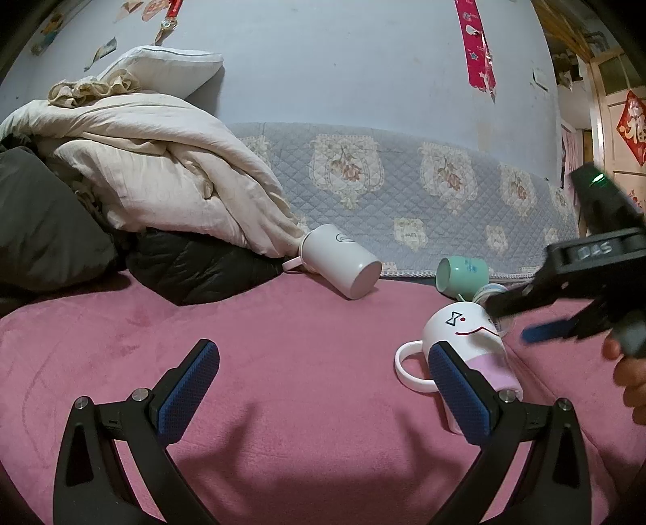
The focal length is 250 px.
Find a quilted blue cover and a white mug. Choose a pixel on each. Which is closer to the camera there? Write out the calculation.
Quilted blue cover: at (418, 201), depth ≈ 59.0 cm
White mug: at (326, 252), depth ≈ 37.6 cm
Depths: 37.6 < 59.0
Closer to the camera: white mug
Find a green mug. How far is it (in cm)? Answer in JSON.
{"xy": [463, 276], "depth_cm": 41.0}
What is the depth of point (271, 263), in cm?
42.7
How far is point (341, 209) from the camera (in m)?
0.594
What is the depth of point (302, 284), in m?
0.405
